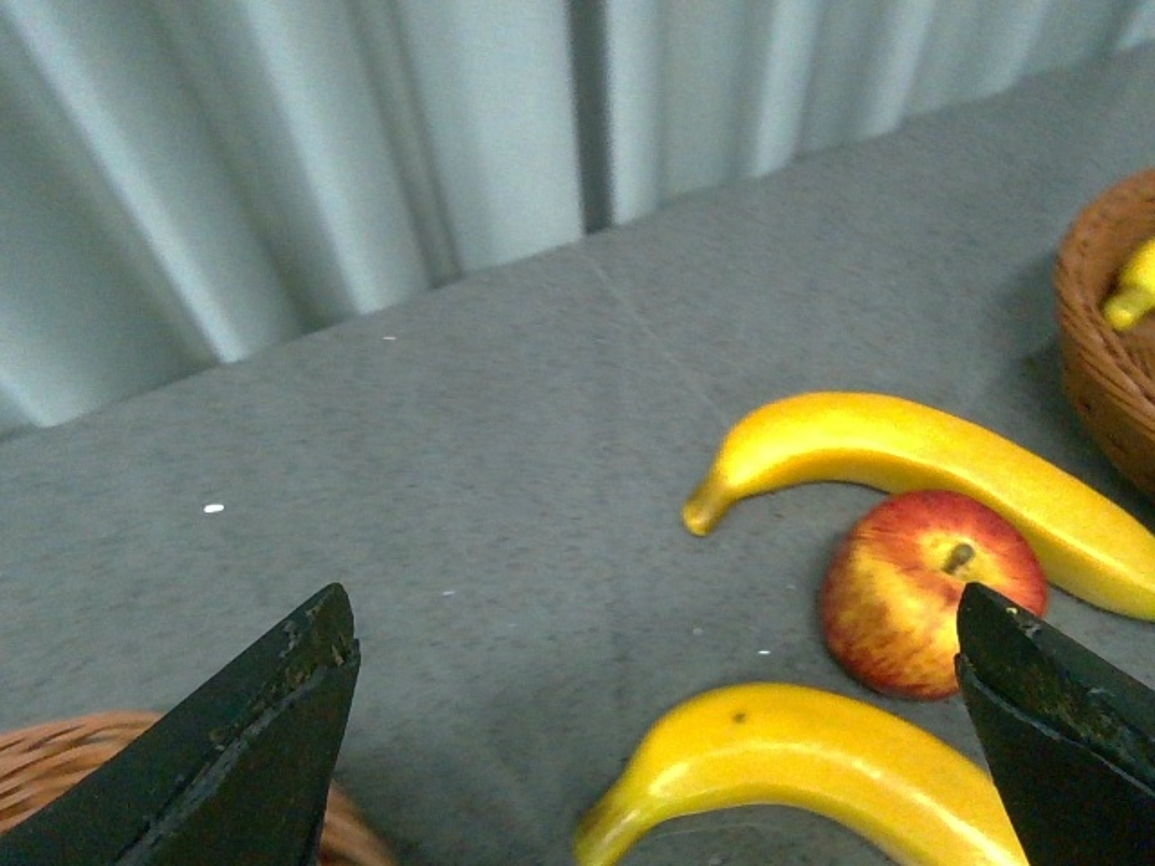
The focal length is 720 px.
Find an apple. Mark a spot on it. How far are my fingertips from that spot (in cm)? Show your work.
Where the fingertips would meet: pixel (640, 595), depth ≈ 10.2 cm
Apple: pixel (921, 585), depth ≈ 23.7 cm
Ahead = object depth - fingertip depth = 23.7 - 10.2 = 13.5 cm
Right of the fingertips ≈ 10.5 cm
Down from the fingertips ≈ 2.5 cm
Straight-line distance = √(ahead² + right² + down²) = √(13.5² + 10.5² + 2.5²) = 17.3 cm
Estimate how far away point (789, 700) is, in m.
0.241
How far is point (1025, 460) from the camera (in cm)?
29.6
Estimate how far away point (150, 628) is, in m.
0.310
